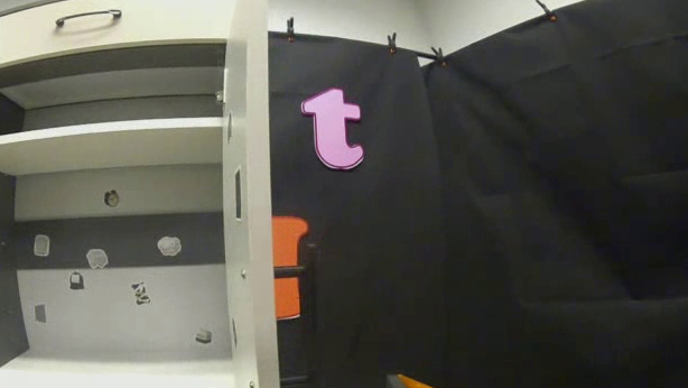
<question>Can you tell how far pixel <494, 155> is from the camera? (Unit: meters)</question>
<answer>1.183 meters</answer>
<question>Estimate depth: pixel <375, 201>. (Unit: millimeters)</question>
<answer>1180 millimeters</answer>
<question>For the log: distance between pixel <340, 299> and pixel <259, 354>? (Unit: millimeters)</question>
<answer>893 millimeters</answer>
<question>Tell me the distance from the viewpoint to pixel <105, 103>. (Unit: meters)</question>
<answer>0.685 meters</answer>
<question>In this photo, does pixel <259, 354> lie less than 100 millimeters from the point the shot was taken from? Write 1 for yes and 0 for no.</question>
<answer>0</answer>
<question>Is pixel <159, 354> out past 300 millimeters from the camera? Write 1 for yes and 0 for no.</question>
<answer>1</answer>
